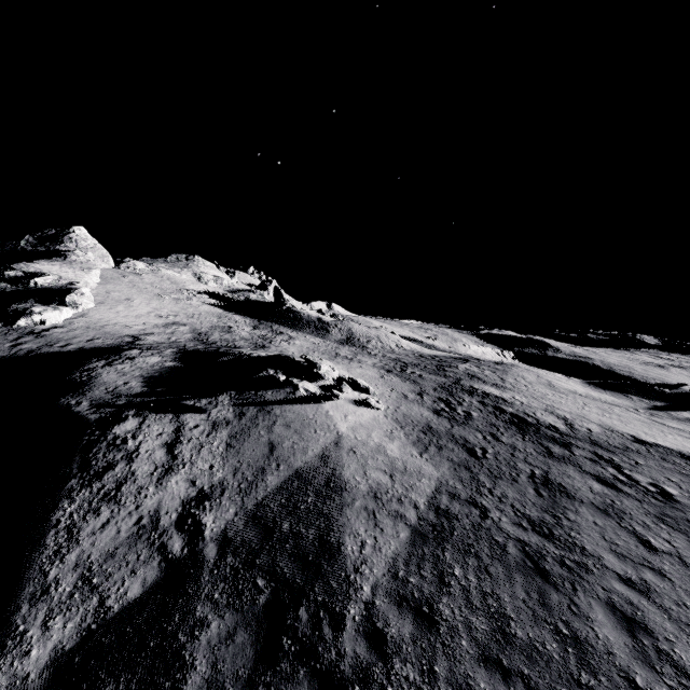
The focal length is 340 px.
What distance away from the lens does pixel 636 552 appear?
869cm

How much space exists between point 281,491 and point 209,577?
3.04 meters

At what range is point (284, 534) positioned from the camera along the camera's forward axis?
8.62m

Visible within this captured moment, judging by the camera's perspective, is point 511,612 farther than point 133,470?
No

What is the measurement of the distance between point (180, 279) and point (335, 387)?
5058cm

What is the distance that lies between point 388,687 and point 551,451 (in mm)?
11797

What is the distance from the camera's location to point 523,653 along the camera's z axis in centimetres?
604

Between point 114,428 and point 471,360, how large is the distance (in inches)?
1271

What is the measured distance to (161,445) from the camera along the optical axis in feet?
36.1

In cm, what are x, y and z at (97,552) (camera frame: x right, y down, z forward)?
(-542, 454, 755)

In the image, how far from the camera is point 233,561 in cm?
784

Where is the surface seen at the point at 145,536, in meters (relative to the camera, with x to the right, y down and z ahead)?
(-4.71, 4.51, 8.12)

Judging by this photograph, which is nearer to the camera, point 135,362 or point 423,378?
point 135,362

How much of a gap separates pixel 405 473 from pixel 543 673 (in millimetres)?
5965

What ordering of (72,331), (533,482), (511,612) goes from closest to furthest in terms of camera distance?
(511,612), (533,482), (72,331)

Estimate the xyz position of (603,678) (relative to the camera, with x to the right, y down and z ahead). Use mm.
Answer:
(4233, 5471, 5656)

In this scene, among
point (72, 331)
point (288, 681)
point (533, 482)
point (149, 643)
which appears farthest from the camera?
point (72, 331)

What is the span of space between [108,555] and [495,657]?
7.98 m

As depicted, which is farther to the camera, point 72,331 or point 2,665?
point 72,331

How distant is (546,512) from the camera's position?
396 inches

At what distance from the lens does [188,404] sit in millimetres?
13531

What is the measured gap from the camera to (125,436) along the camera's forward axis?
36.0ft

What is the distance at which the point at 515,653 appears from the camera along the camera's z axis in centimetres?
604
